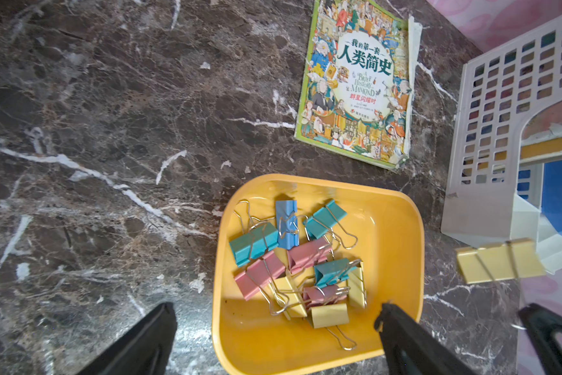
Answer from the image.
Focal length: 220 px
shift to point the gripper at the shallow yellow plastic tray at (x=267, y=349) ... 0.8 centimeters left and 12.8 centimeters down.
the shallow yellow plastic tray camera depth ... 20.4 centimeters.
TCP correction for the picture book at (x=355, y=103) ... 11.2 centimeters right and 5.5 centimeters up.
the teal binder clip at (x=332, y=271) lateral side vs the fingertips ... Right.
